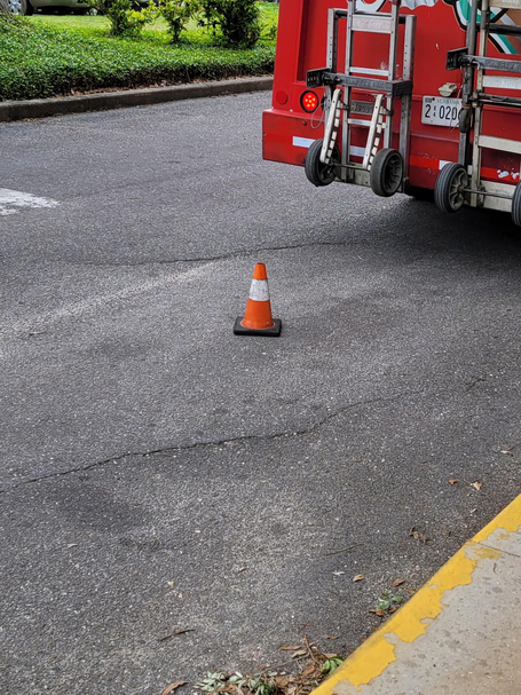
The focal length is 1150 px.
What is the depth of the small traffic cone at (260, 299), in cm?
598.8
